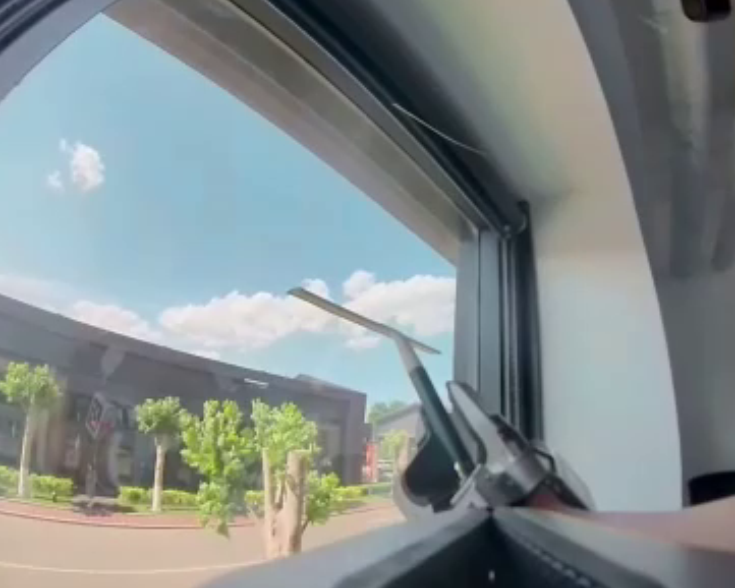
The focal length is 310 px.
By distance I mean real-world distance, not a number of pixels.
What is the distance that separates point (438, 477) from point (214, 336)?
1.036ft

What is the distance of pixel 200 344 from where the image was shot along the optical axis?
0.38 m

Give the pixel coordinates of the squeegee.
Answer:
[367,320]

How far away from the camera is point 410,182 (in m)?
0.61

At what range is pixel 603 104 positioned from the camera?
1.394ft

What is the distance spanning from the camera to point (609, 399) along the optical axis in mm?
380

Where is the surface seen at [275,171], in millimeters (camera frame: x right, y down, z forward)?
(-145, -187, 493)

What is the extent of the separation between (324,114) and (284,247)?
237 millimetres

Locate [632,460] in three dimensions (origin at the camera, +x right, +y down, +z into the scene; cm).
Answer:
(40.3, 25.6, 31.0)

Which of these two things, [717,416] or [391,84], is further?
[717,416]

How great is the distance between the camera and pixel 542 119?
1.639 feet

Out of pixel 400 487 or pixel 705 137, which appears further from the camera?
pixel 705 137

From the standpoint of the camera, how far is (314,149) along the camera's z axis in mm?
532

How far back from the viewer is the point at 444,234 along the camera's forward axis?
0.68 meters

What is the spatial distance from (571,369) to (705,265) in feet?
3.98

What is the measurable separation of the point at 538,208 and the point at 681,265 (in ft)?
3.24

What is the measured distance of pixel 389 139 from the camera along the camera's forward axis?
53.2 cm

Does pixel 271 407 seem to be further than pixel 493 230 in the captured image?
No
